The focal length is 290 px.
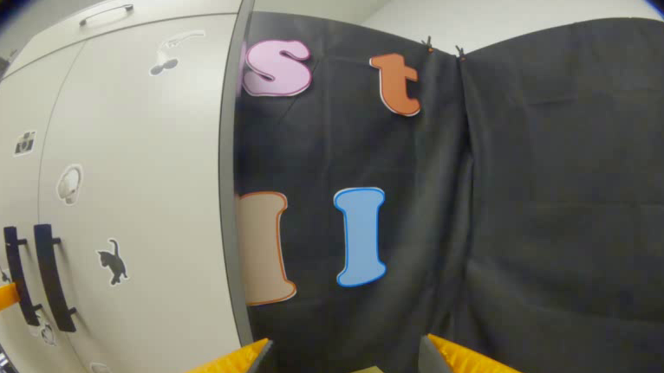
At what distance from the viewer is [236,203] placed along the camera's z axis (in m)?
0.30

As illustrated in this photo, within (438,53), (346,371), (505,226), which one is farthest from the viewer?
(438,53)

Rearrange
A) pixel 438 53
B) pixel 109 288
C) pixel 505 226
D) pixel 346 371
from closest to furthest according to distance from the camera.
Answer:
pixel 109 288 < pixel 346 371 < pixel 505 226 < pixel 438 53

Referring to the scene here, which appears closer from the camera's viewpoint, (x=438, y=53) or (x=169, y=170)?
(x=169, y=170)

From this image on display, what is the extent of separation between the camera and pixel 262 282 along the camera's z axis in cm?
60.6

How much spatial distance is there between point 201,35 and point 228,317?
1.354ft

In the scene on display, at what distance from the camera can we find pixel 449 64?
3.113ft

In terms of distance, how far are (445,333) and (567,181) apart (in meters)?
0.71

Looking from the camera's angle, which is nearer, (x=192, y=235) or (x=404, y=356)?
(x=192, y=235)

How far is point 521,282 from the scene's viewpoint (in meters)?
0.64

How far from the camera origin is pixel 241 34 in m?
0.32

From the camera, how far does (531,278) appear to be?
610 mm

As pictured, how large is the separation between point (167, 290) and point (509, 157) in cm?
93.9

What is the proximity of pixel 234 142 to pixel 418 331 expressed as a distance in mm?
828

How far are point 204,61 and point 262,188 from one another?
395 mm

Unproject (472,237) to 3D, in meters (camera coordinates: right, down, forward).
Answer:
(0.474, 0.182, 0.823)

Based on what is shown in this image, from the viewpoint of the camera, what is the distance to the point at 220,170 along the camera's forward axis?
0.28 m

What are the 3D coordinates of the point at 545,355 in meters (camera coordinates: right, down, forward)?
(0.631, 0.526, 0.474)

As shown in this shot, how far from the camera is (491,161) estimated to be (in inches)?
31.87

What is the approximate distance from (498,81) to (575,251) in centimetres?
69.3

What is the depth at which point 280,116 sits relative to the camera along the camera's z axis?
2.240 ft

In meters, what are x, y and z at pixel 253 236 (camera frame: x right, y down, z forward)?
(-0.185, 0.130, 0.616)

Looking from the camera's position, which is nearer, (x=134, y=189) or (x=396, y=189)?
(x=134, y=189)
